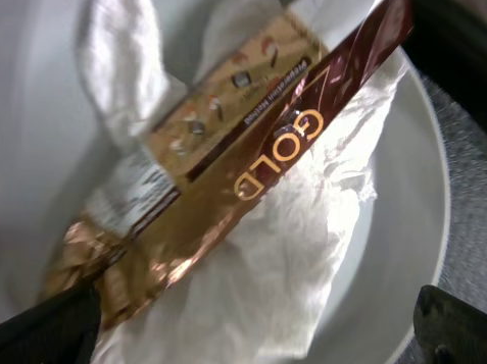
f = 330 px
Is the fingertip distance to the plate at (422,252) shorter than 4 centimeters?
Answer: No.
